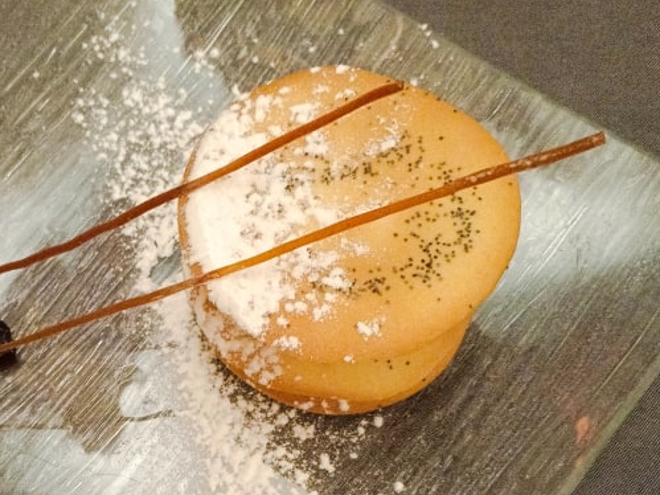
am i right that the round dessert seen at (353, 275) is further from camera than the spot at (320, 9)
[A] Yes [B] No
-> B
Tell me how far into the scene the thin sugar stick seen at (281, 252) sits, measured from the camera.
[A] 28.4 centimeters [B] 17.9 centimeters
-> A
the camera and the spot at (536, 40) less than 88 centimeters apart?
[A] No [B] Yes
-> B
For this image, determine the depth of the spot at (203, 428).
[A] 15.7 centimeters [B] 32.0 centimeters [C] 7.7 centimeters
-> B
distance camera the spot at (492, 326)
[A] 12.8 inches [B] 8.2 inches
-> A
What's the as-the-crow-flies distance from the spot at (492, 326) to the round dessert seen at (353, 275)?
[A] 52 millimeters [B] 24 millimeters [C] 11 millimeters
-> A
